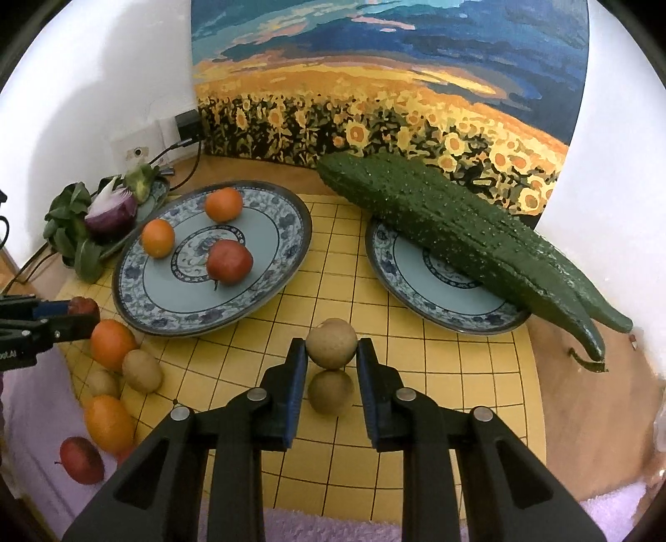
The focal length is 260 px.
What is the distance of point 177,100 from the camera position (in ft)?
0.919

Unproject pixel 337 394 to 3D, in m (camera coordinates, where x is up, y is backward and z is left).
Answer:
(-0.054, -0.112, -0.002)

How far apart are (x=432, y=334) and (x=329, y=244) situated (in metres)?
0.106

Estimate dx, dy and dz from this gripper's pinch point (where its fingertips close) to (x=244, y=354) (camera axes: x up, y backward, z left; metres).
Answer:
(-0.009, -0.013, 0.055)

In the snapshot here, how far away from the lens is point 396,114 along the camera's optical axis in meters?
0.212

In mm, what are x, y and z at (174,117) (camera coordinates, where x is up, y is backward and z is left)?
(265, -296, 261)

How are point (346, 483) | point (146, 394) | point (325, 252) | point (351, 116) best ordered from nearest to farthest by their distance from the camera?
point (346, 483) → point (146, 394) → point (325, 252) → point (351, 116)

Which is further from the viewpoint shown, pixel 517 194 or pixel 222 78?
pixel 222 78

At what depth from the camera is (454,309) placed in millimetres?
158

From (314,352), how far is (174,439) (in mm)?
70

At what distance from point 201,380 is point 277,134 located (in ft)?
0.967

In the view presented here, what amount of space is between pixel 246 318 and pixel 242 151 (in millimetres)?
289

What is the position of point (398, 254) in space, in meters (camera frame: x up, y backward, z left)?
(0.019, -0.191, -0.049)

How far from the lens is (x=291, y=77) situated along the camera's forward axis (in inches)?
8.82

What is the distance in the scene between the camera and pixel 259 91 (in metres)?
0.251

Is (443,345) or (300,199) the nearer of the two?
(443,345)

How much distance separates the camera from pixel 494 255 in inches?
5.32

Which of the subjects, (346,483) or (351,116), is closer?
(346,483)

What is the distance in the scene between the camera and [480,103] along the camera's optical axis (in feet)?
0.536

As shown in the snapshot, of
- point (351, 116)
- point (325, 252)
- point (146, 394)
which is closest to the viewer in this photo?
point (146, 394)

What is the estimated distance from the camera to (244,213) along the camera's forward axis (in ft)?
0.735

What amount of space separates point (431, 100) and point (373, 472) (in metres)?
0.288

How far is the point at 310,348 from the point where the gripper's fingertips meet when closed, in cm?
2.2

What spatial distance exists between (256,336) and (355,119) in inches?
9.20

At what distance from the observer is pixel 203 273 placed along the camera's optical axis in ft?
0.580

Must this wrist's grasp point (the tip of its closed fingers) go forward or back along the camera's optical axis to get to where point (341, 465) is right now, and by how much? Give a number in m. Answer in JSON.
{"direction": "back", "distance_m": 0.026}

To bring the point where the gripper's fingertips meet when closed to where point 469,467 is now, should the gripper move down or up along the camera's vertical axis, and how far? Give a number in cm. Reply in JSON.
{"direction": "down", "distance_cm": 1.7}
